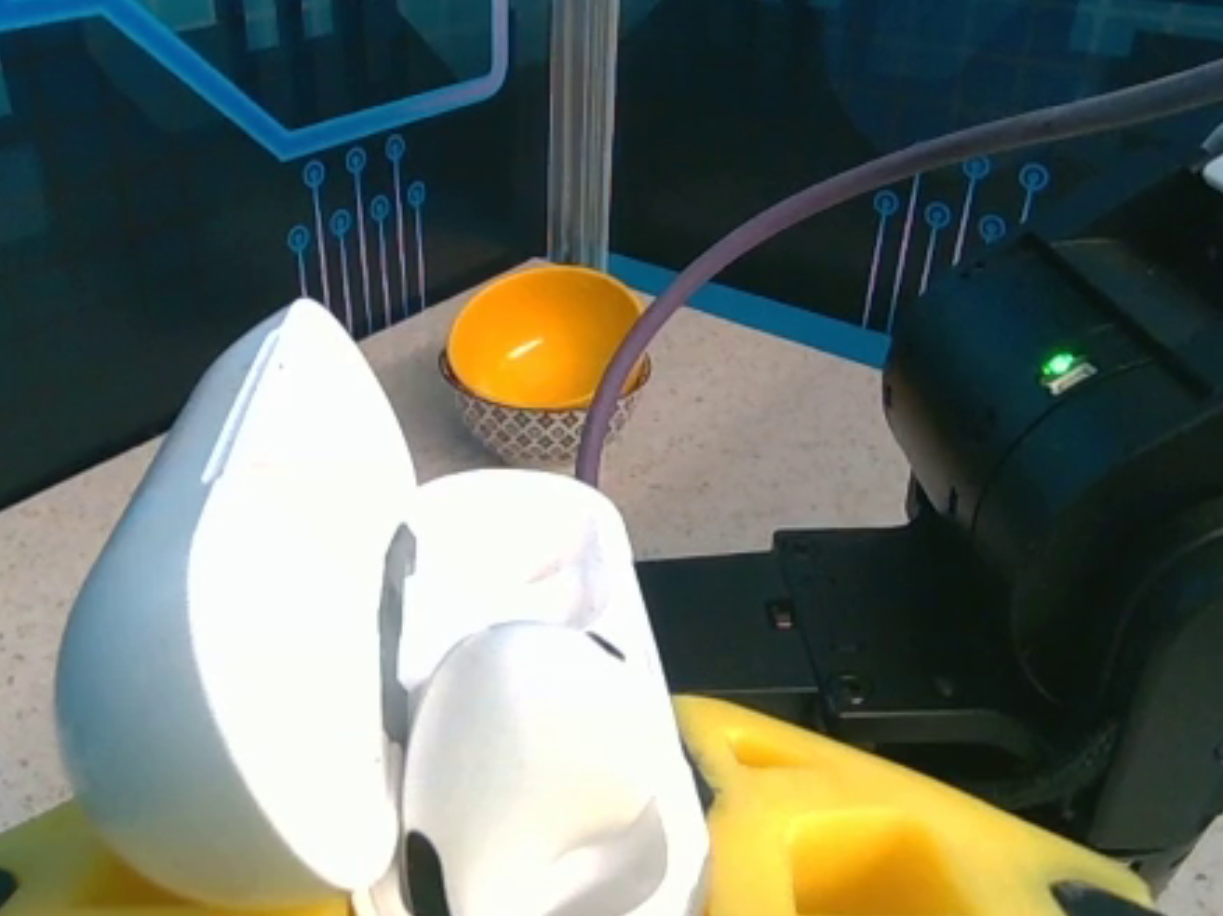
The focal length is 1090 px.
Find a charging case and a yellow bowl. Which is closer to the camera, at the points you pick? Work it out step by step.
Charging case: pixel (319, 649), depth ≈ 6.2 cm
Yellow bowl: pixel (534, 336), depth ≈ 64.5 cm
Depths: 6.2 < 64.5
Answer: charging case
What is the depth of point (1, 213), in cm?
55.2
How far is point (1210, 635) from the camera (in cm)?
14.1
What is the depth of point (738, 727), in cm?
7.8
